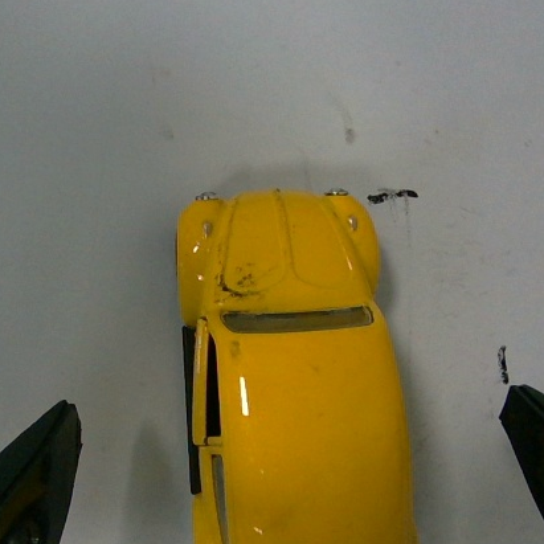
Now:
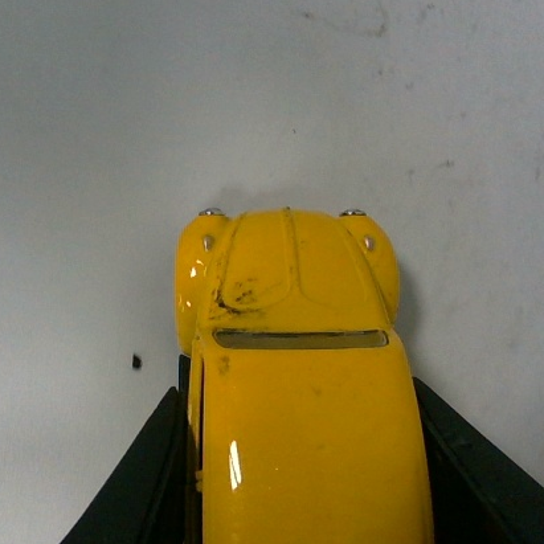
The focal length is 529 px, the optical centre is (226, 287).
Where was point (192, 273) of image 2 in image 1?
moved
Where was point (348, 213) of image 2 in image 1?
moved
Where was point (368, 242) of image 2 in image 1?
moved
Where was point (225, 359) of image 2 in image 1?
moved
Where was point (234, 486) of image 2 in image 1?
moved
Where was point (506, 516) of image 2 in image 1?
on the gripper
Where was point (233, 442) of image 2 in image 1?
moved
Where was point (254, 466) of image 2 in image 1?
moved
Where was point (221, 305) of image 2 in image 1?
moved
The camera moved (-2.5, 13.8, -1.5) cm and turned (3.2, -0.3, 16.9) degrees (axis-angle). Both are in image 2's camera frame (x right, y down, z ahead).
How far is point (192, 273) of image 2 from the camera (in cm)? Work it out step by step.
In image 1: it moved, so can't triangulate
Estimated depth ≈ 10.2 cm
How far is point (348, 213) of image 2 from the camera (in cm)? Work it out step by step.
In image 1: it moved, so can't triangulate
Estimated depth ≈ 11.1 cm
